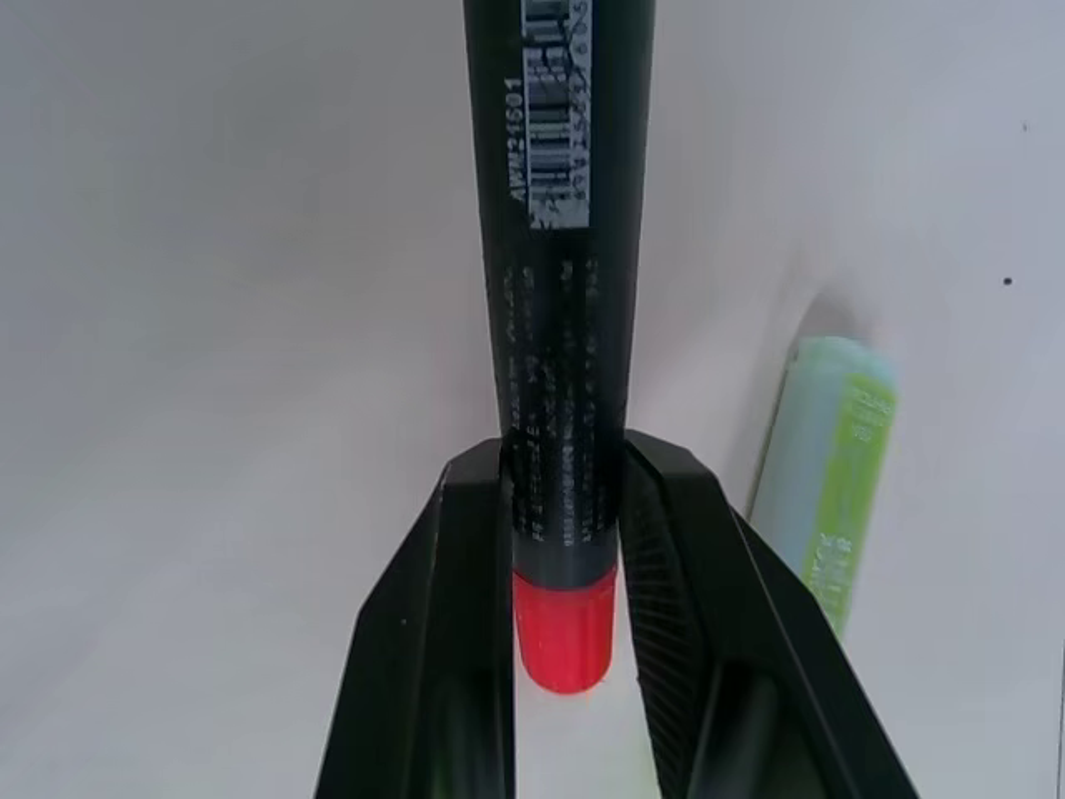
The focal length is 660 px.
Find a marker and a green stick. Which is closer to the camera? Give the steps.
Marker: pixel (558, 250), depth ≈ 6.7 cm
Green stick: pixel (827, 475), depth ≈ 13.7 cm
Comparison: 6.7 < 13.7
Closer to the camera: marker
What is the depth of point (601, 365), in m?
0.077
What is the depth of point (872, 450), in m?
0.140
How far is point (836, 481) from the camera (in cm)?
13.7
